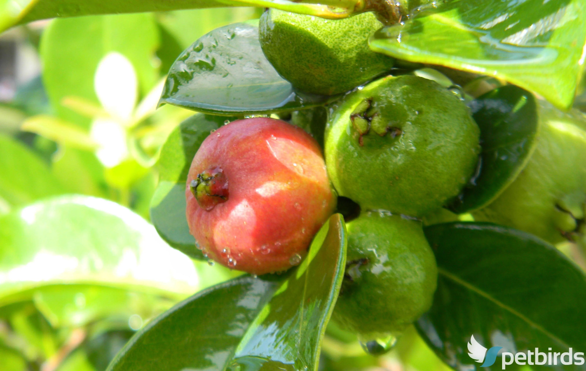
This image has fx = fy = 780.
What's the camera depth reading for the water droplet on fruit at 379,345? 16.1 centimetres
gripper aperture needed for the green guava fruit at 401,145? 2.9 centimetres
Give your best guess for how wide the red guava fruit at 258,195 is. 2.9 centimetres
